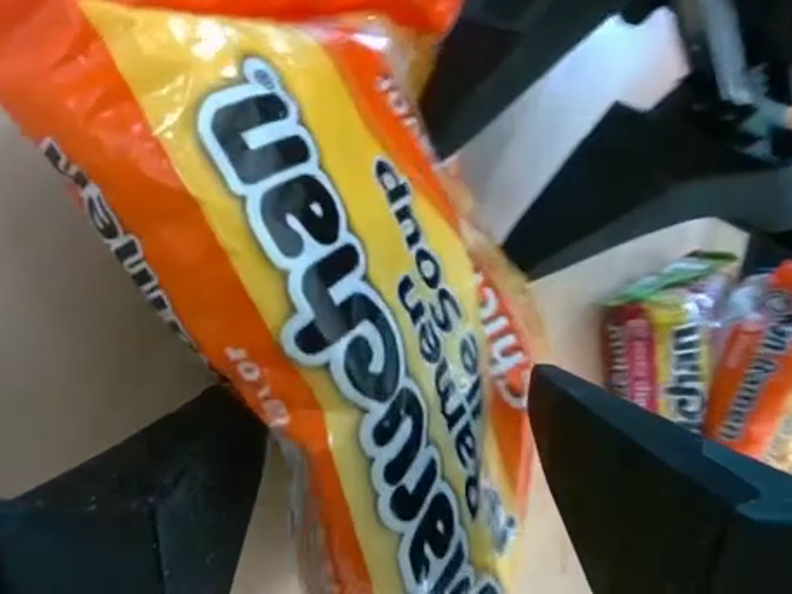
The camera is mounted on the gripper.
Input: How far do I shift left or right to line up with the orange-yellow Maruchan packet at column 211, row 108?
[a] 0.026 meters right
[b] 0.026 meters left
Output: b
